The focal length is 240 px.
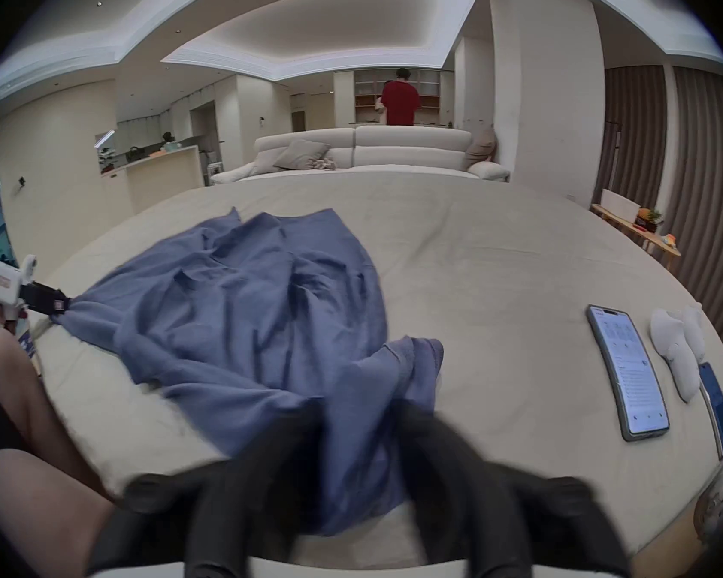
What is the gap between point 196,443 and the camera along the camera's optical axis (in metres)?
0.101

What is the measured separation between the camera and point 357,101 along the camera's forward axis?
460.5 cm

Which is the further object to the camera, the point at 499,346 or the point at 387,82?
the point at 387,82

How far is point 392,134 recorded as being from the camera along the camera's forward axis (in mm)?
2058

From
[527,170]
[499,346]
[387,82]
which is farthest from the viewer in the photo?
[387,82]

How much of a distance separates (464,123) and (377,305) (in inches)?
149.27

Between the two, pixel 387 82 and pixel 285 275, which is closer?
pixel 285 275

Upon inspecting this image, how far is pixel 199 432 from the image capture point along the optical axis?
3.80 inches

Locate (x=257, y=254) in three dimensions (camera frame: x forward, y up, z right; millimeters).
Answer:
(287, 44, -131)

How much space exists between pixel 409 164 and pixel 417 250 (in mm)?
2096

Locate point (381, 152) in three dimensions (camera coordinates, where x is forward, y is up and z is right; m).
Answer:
(2.104, 1.312, 0.188)

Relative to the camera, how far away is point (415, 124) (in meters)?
4.680

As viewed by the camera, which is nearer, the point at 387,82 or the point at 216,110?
the point at 387,82

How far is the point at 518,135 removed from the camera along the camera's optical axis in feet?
4.172

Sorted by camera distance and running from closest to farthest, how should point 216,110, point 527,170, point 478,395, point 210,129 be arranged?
point 478,395, point 527,170, point 216,110, point 210,129

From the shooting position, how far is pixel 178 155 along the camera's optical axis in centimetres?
298.4

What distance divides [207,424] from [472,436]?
0.500 ft

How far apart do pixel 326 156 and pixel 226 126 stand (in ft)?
11.333

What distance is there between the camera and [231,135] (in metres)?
3.834

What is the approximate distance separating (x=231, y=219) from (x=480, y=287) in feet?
1.435

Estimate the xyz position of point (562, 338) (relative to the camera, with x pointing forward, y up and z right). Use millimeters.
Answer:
(177, -46, 191)

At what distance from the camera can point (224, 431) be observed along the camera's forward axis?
3.76 inches

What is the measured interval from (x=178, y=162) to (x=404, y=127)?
3740 millimetres
